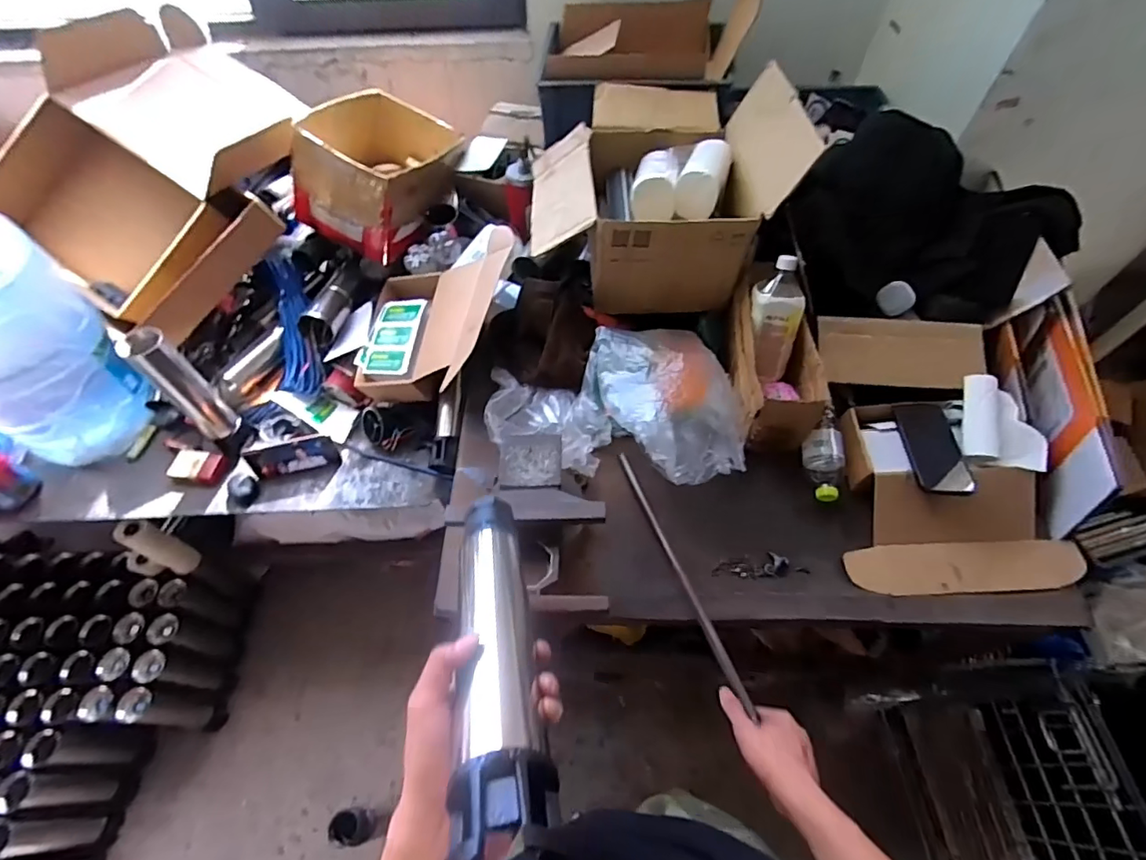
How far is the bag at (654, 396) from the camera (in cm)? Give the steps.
Edge pixels: (603, 328), (742, 471)
True span ≈ 32.9 cm
Span in pixels = √((742 − 603)² + (471 − 328)²) = 199 px
Focal length ≈ 520 px
Depth = focal length × true span ÷ span in pixels = 520 × 32.9 ÷ 199 = 86.0 cm
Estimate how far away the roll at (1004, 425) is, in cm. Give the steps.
Edge pixels: (991, 375), (991, 466)
True span ≈ 14.7 cm
Span in pixels = 466 − 375 = 91 px
Depth = focal length × true span ÷ span in pixels = 520 × 14.7 ÷ 91 = 84.0 cm
